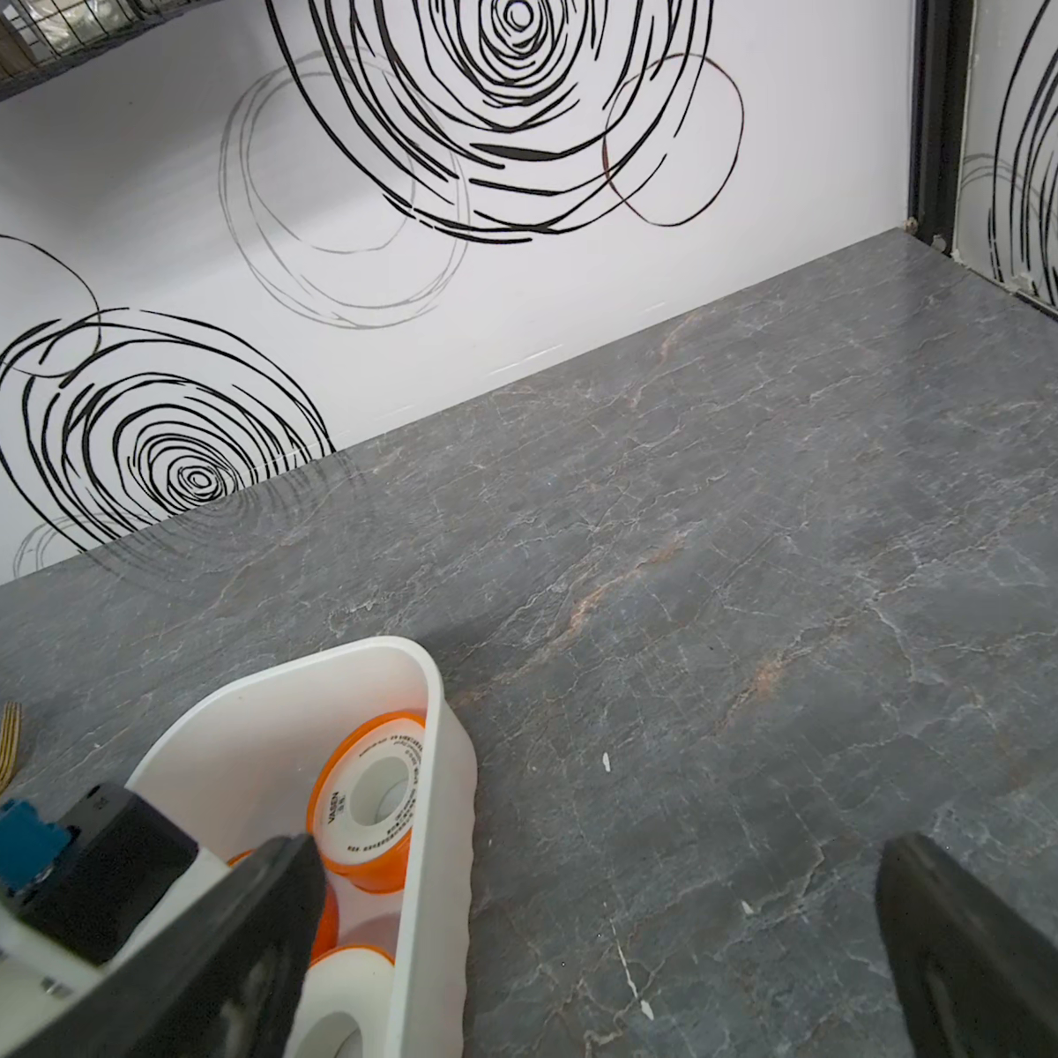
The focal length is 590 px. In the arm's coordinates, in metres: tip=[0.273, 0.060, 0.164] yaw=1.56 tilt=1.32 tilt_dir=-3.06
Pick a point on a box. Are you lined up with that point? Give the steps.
Box: pixel (445, 825)
Going straight down, the gripper lands at: (768, 1056)
Offset right in the image ≈ -0.104 m
Offset up in the image ≈ 0.063 m
Image right, in the arm's axes = (cos(yaw), sin(yaw)) = (cos(1.56), sin(1.56)) = (0.011, 1.000)
Image up, in the arm's axes = (-sin(yaw), cos(yaw)) = (-1.000, 0.011)
Move = offset right · image right + offset up · image up = -0.104 · (0.011, 1.000) + 0.063 · (-1.000, 0.011) = (-0.064, -0.103) m
Goal = tip + move = (0.273, 0.060) + (-0.064, -0.103) = (0.209, -0.043) m
Distance to move = √((-0.064)² + (-0.103)²) = 0.121 m
Lined up (within 0.02 m)? 0.121 ≥ 0.02, so no
